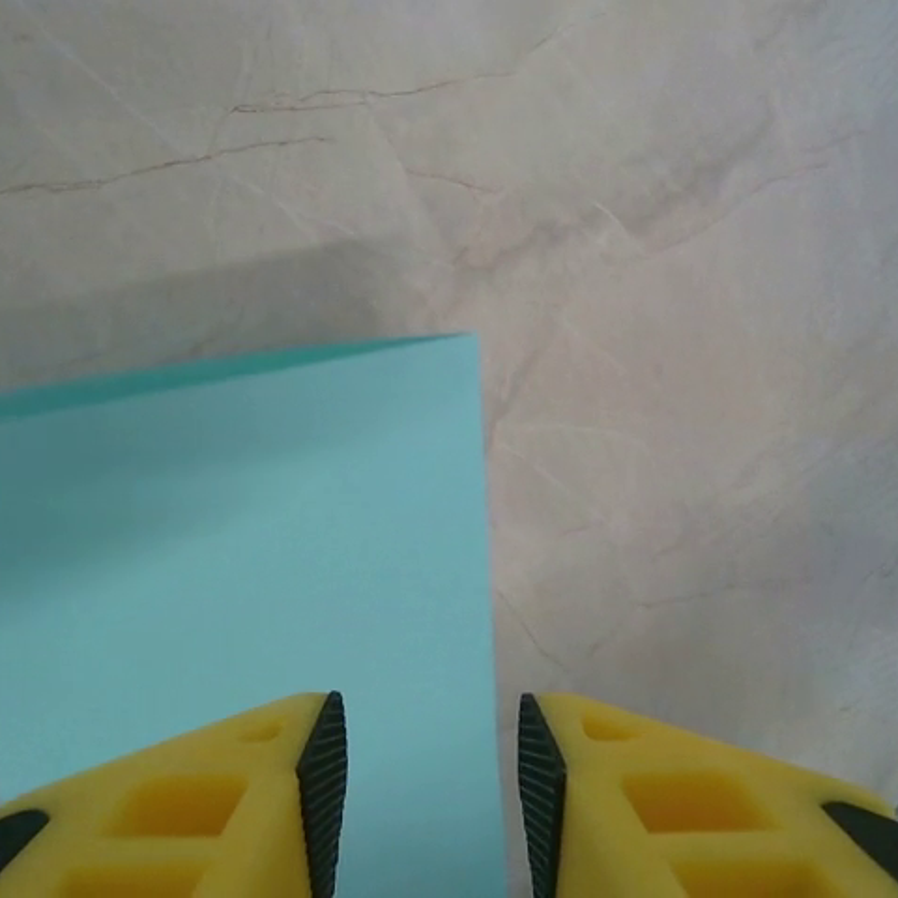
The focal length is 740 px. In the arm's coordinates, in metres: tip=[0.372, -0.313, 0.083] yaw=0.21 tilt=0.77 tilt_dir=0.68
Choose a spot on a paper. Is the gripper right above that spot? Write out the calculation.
Paper: at (159, 562)
Where the gripper would land: (210, 603)
Error right in the picture ≈ -0.014 m
Error up in the picture ≈ 0.013 m
Picture right, in the arm's axes = (cos(yaw), sin(yaw)) = (cos(0.21), sin(0.21)) = (0.978, 0.208)
Picture up, in the arm's axes = (-sin(yaw), cos(yaw)) = (-0.208, 0.978)
Move = error right × picture right + error up × picture up = -0.014 × (0.978, 0.208) + 0.013 × (-0.208, 0.978) = (-0.016, 0.010) m
Target = tip + move = (0.372, -0.313) + (-0.016, 0.010) = (0.356, -0.303) m
Distance to move = √((-0.016)² + 0.010²) = 0.019 m
Lined up (within 0.02 m)? 0.019 < 0.02, so yes
